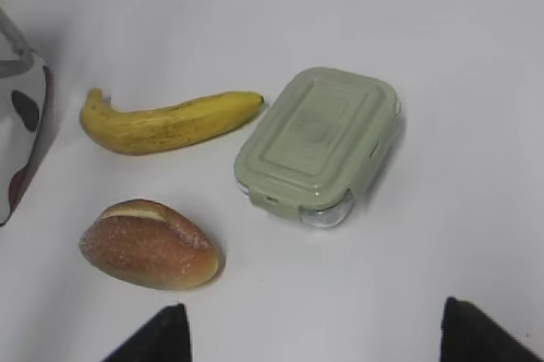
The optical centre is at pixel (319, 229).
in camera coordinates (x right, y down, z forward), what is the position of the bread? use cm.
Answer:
(-13.1, 1.0, 39.2)
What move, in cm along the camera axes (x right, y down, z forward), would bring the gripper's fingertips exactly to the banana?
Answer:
(-16.4, -11.5, 37.4)
